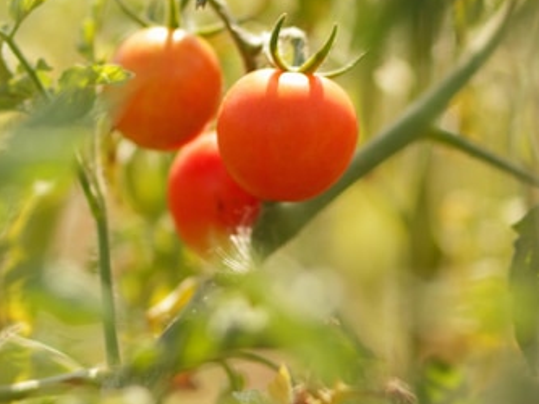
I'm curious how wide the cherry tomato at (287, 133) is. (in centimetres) ~3.0 cm.
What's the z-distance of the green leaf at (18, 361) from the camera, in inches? ~19.9 in.
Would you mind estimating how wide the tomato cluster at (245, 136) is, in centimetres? ~5.4 cm.
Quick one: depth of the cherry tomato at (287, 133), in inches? ~18.6 in.
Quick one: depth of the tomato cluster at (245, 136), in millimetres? ~478 mm.
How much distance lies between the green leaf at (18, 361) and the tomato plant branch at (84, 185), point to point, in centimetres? ~4.3 cm.
